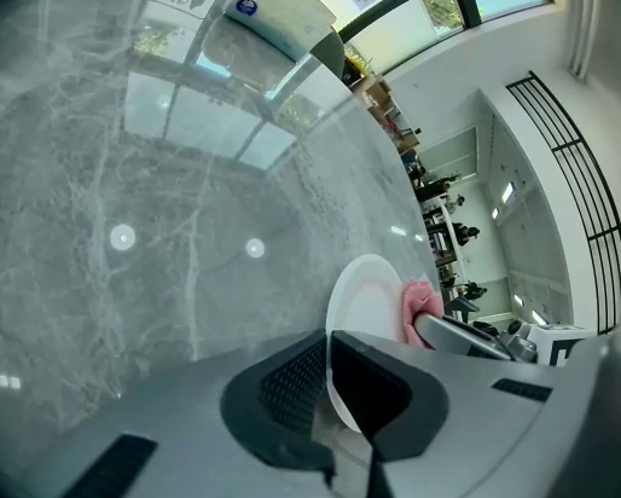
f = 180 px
How far is point (172, 225) from where the picture was taken?
Answer: ~7.4 centimetres
Q: distance between point (172, 225) and point (227, 346)?
Answer: ~6.1 centimetres
Which object lies further away from the lens, point (256, 232) or point (454, 314)?
Answer: point (454, 314)
How far does point (444, 121) lie from the point of view of this shot?
Answer: ~291.2 centimetres
